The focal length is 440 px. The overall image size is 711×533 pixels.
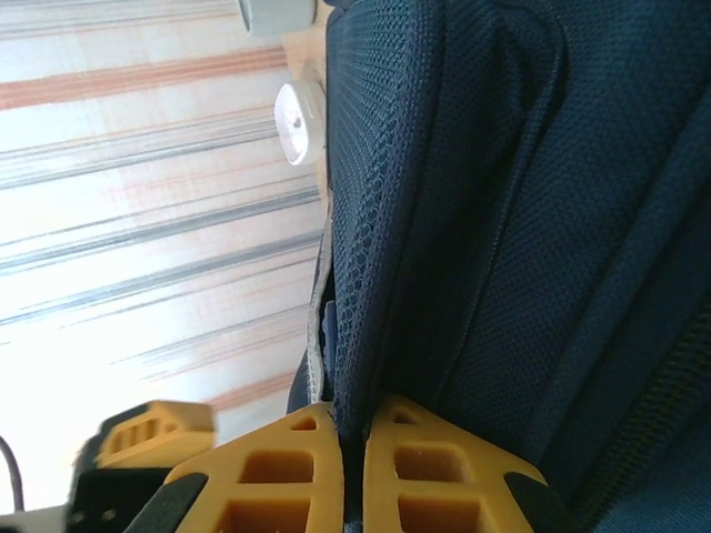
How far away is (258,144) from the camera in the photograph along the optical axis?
713 mm

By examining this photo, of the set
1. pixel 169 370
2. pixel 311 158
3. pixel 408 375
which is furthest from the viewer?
pixel 169 370

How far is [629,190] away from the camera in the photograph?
66 millimetres

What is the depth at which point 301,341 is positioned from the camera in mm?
770

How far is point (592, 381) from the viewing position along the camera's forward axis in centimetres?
7.5

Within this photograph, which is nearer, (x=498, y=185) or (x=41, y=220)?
(x=498, y=185)

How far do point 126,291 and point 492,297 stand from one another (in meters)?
0.706

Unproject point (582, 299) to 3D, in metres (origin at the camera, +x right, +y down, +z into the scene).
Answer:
(0.037, 0.006, 0.071)

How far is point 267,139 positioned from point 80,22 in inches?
11.84

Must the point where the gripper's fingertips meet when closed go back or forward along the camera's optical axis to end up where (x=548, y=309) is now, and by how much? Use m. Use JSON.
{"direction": "back", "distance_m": 0.021}

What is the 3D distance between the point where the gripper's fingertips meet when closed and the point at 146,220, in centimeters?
67.0

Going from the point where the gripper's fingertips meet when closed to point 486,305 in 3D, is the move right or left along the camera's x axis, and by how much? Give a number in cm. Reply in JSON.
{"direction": "right", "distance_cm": 2.2}

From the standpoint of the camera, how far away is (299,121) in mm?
528

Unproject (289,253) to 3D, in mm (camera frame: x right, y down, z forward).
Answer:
(-117, -20, 747)

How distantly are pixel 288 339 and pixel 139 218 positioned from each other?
31.0 centimetres

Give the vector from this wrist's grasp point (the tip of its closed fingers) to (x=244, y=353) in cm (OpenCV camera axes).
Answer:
(-19.3, 11.5, 64.6)

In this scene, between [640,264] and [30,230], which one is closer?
[640,264]

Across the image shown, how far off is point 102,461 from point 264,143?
1.931 ft

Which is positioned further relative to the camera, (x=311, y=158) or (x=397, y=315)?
(x=311, y=158)

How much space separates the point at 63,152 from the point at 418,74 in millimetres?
719

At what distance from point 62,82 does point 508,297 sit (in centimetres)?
75.0

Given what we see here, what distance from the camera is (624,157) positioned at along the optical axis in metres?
0.065

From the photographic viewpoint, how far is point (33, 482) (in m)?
0.656

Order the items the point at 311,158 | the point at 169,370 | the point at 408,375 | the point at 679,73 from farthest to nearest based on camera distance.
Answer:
the point at 169,370, the point at 311,158, the point at 408,375, the point at 679,73

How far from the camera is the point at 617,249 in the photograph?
6.8 cm

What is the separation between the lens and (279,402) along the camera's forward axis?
76.9cm

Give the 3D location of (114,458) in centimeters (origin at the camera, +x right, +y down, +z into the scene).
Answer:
(-11.6, 9.2, 20.6)
